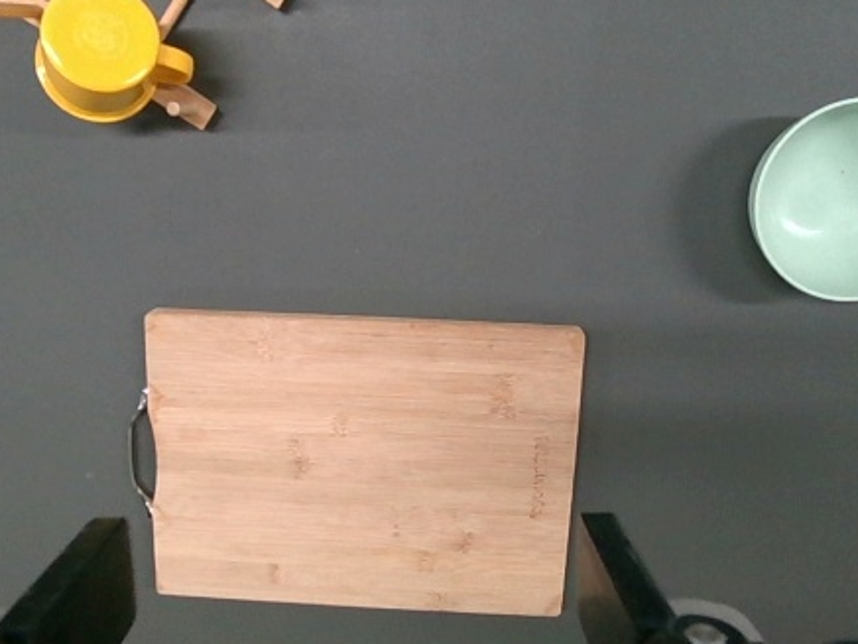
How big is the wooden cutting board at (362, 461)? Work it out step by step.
Real span ≈ 32.6 cm
Opposite edges: (156, 453), (573, 471)
Apparent span = √((573 - 156)² + (471 - 453)²) = 417 px
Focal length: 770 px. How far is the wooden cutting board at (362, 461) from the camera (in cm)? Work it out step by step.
Depth = focal length × real span / apparent span = 770 × 32.6 / 417 = 60.2 cm
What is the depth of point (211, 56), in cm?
54.9
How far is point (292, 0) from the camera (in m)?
0.540
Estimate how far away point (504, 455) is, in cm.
58.8
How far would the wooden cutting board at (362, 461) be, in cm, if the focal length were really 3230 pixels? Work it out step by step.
Depth = focal length × real span / apparent span = 3230 × 32.6 / 417 = 252.5 cm
